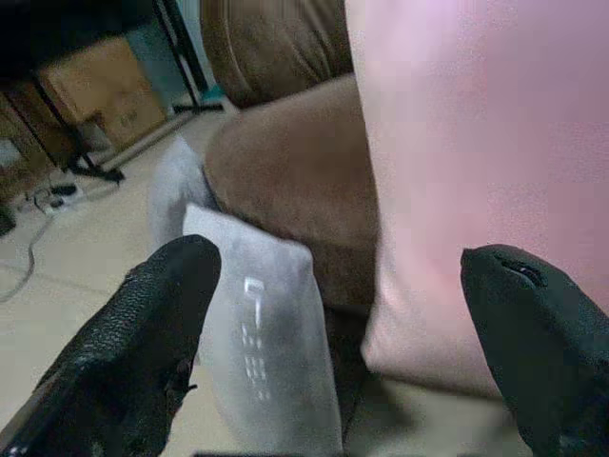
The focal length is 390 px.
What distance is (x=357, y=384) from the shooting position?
2.188 feet

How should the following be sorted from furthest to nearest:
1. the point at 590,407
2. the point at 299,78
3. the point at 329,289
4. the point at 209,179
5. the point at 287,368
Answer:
1. the point at 299,78
2. the point at 209,179
3. the point at 329,289
4. the point at 287,368
5. the point at 590,407

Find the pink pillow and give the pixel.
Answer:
(476, 162)

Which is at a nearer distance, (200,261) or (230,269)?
(200,261)

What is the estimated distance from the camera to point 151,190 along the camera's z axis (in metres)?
0.637

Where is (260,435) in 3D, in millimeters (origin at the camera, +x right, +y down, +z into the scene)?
(-60, 256, 474)

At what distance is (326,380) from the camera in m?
0.450

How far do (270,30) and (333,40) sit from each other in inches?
5.20

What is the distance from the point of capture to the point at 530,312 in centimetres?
7.2

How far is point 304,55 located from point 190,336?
769 millimetres

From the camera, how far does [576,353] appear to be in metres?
0.060

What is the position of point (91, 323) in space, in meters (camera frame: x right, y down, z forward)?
(-0.035, 0.015, 0.062)

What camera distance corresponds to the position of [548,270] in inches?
2.94

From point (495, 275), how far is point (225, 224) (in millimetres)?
421

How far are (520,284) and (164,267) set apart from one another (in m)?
0.070

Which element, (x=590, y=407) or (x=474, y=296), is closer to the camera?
(x=590, y=407)

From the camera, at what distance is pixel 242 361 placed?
1.405 ft

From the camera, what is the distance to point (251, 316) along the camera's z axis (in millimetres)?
401
